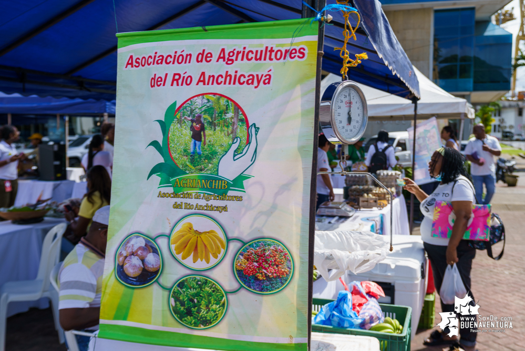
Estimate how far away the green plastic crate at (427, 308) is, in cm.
405.1
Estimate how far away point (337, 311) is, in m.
2.402
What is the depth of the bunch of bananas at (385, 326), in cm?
237.7
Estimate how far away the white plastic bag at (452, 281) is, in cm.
324.6
